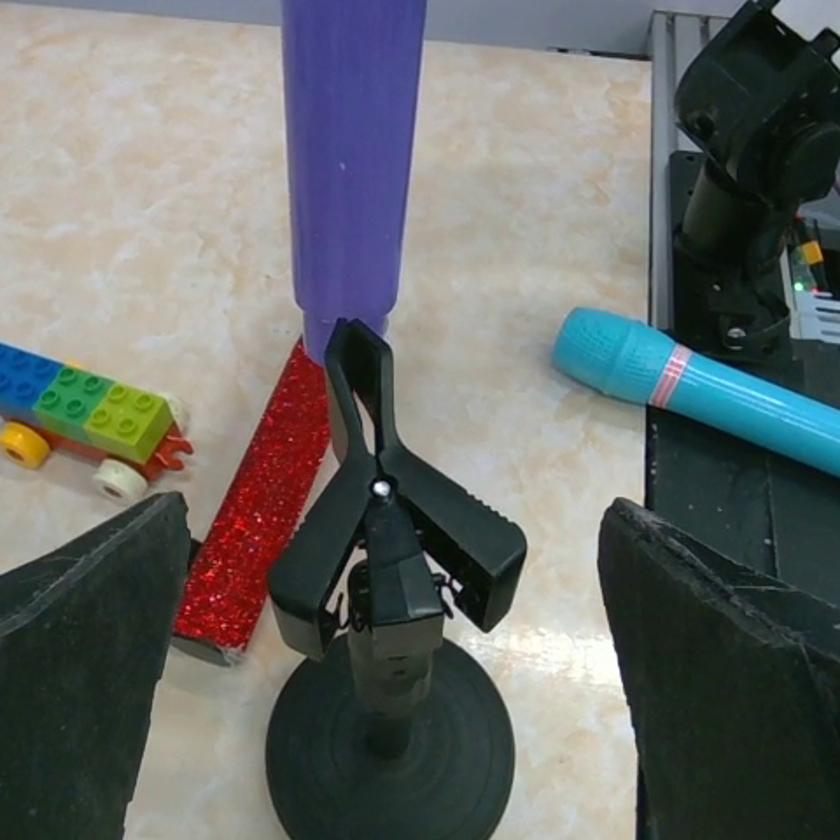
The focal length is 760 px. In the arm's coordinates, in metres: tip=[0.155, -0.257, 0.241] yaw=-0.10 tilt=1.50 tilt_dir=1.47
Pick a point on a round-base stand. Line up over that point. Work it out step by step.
Round-base stand: pixel (426, 795)
Going straight down, the gripper lands at: (386, 531)
Error right in the picture ≈ 0.005 m
Error up in the picture ≈ -0.012 m
Picture right, in the arm's axes = (cos(yaw), sin(yaw)) = (cos(-0.10), sin(-0.10)) = (0.995, -0.100)
Picture up, in the arm's axes = (-sin(yaw), cos(yaw)) = (0.100, 0.995)
Move = error right * picture right + error up * picture up = 0.005 * (0.995, -0.100) + (-0.012) * (0.100, 0.995) = (0.004, -0.012) m
Goal = tip + move = (0.155, -0.257) + (0.004, -0.012) = (0.159, -0.269) m
Length of the move = sqrt(0.004^2 + (-0.012)^2) = 0.013 m
Lined up before moving (within 0.02 m)? 0.013 < 0.02, so yes
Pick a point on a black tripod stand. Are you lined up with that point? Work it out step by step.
Black tripod stand: pixel (391, 753)
Going straight down, the gripper lands at: (386, 531)
Error right in the picture ≈ -0.009 m
Error up in the picture ≈ 0.004 m
Picture right, in the arm's axes = (cos(yaw), sin(yaw)) = (cos(-0.10), sin(-0.10)) = (0.995, -0.100)
Picture up, in the arm's axes = (-sin(yaw), cos(yaw)) = (0.100, 0.995)
Move = error right * picture right + error up * picture up = -0.009 * (0.995, -0.100) + 0.004 * (0.100, 0.995) = (-0.009, 0.005) m
Goal = tip + move = (0.155, -0.257) + (-0.009, 0.005) = (0.146, -0.252) m
Length of the move = sqrt((-0.009)^2 + 0.005^2) = 0.010 m
Lined up (within 0.02 m)? 0.010 < 0.02, so yes
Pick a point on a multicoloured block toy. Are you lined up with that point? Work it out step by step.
Multicoloured block toy: pixel (76, 412)
Going straight down, the gripper lands at: (386, 531)
Error right in the picture ≈ -0.168 m
Error up in the picture ≈ 0.161 m
Picture right, in the arm's axes = (cos(yaw), sin(yaw)) = (cos(-0.10), sin(-0.10)) = (0.995, -0.100)
Picture up, in the arm's axes = (-sin(yaw), cos(yaw)) = (0.100, 0.995)
Move = error right * picture right + error up * picture up = -0.168 * (0.995, -0.100) + 0.161 * (0.100, 0.995) = (-0.151, 0.177) m
Goal = tip + move = (0.155, -0.257) + (-0.151, 0.177) = (0.004, -0.080) m
Length of the move = sqrt((-0.151)^2 + 0.177^2) = 0.233 m
Lined up (within 0.02 m)? 0.233 >= 0.02, so no
